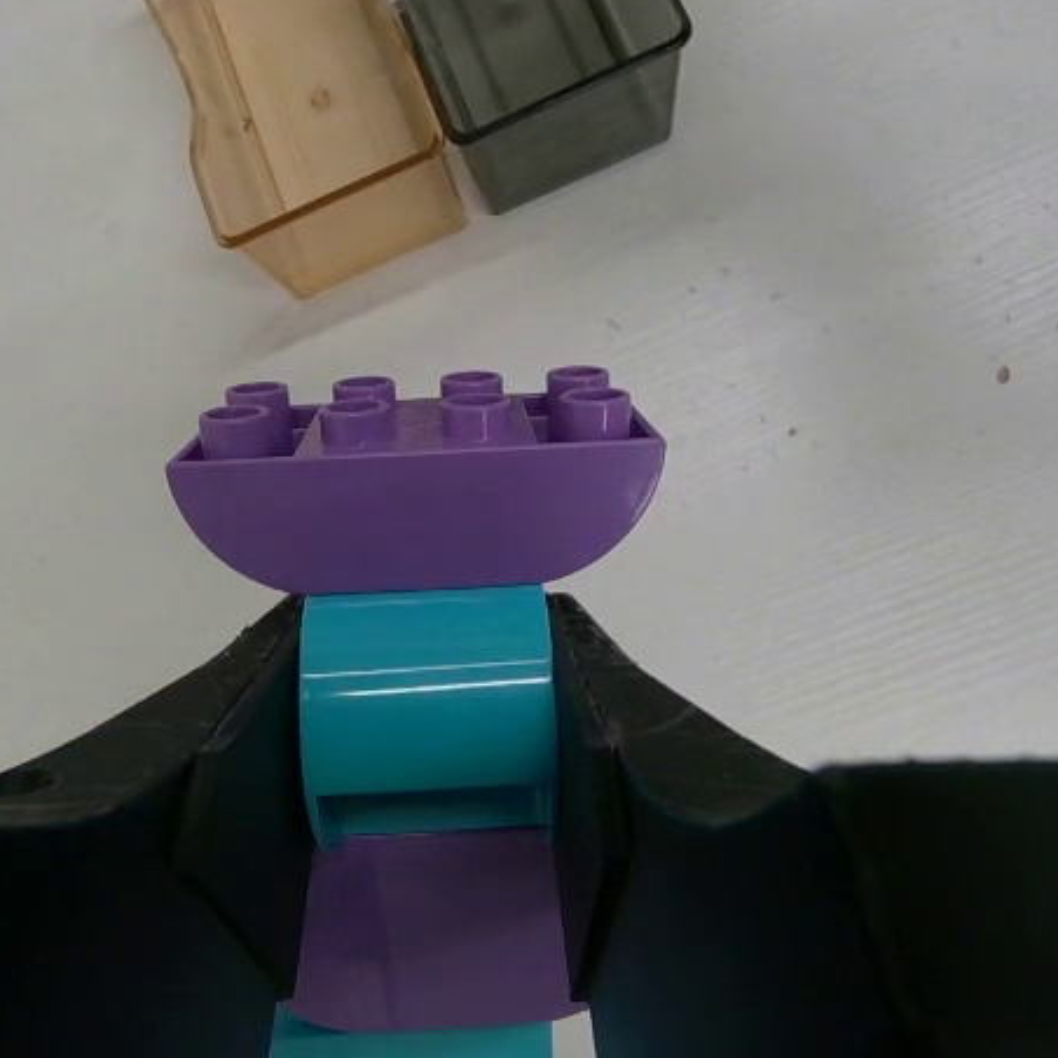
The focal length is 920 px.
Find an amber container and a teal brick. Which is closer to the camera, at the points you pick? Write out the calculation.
Amber container: at (300, 125), depth ≈ 35.8 cm
Teal brick: at (424, 710), depth ≈ 11.2 cm
Depths: 11.2 < 35.8
Answer: teal brick
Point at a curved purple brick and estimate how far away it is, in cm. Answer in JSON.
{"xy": [420, 473], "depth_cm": 11.5}
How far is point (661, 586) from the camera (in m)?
0.313
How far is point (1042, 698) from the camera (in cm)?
28.9
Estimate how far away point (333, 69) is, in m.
0.359
